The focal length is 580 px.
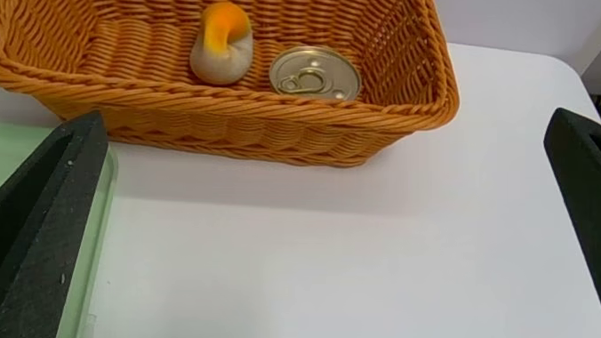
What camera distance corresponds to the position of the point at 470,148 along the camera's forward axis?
18.72 inches

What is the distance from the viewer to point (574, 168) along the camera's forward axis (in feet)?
0.39

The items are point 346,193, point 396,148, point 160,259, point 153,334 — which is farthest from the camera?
point 396,148

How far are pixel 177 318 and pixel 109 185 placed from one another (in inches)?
4.14

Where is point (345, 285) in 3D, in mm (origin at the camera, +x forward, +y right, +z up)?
(370, 28, -74)

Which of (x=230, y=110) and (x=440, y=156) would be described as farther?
(x=440, y=156)

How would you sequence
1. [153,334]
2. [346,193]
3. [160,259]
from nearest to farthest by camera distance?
[153,334] → [160,259] → [346,193]

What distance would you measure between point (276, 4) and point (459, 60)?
7.26 inches

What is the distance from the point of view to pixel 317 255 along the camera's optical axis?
1.252 ft

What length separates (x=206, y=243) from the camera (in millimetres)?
372

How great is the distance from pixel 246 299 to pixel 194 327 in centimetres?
3.6

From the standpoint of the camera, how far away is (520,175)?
466 millimetres

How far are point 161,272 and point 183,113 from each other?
99 millimetres

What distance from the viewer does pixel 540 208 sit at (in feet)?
1.47

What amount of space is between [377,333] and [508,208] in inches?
6.18

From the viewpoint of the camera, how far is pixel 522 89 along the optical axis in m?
0.54

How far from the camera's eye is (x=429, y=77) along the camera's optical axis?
396 mm

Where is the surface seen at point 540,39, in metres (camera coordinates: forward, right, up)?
(0.566, 0.232, 0.125)

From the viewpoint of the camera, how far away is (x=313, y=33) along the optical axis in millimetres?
500

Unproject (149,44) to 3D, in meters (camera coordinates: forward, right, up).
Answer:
(0.461, -0.122, 0.100)

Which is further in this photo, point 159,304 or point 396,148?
point 396,148

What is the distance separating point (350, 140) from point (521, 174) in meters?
0.17

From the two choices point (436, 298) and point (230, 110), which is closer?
point (230, 110)
